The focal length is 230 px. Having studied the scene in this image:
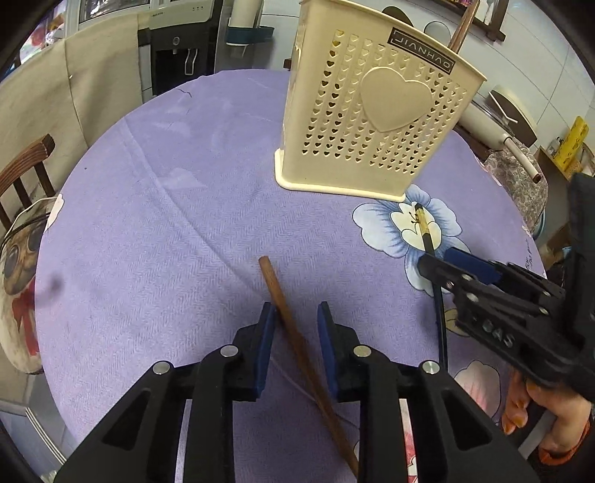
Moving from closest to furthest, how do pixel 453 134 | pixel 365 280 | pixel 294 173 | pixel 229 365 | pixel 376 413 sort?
pixel 376 413 → pixel 229 365 → pixel 365 280 → pixel 294 173 → pixel 453 134

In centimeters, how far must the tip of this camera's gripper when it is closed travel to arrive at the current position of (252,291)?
2.9

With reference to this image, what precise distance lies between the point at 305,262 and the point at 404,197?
136 millimetres

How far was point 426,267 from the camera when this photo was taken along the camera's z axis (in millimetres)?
151

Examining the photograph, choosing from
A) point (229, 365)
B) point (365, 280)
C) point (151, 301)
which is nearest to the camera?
point (229, 365)

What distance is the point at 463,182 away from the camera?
279mm

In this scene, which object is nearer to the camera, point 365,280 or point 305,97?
point 305,97

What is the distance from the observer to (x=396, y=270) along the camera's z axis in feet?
0.538

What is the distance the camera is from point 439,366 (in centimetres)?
6.3

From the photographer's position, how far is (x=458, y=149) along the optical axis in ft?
1.177

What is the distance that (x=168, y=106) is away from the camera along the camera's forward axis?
24.5 cm

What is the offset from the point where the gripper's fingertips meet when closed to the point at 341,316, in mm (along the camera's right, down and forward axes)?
(28, 7, 5)

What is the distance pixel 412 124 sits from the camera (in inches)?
5.37

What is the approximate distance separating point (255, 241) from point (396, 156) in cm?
13.3

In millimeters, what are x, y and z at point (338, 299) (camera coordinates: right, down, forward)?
(26, 32, 142)

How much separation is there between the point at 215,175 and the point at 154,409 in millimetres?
178

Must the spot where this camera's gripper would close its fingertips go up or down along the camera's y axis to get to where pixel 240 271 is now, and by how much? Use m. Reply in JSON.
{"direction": "up", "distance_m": 0.022}

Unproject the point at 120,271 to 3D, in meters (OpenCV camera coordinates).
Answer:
(-0.119, 0.015, 0.119)

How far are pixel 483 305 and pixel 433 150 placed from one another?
0.138 meters

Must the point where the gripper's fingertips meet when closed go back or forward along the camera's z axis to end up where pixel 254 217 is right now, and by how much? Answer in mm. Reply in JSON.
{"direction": "forward", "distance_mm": 33}

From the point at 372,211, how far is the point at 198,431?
196 millimetres

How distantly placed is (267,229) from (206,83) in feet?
1.107

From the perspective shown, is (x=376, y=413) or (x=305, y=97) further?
(x=305, y=97)

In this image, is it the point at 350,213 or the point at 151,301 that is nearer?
the point at 151,301

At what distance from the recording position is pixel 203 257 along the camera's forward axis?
13.9cm

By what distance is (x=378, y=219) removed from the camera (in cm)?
19.0

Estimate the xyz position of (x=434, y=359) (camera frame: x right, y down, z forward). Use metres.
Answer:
(0.098, 0.078, 0.128)
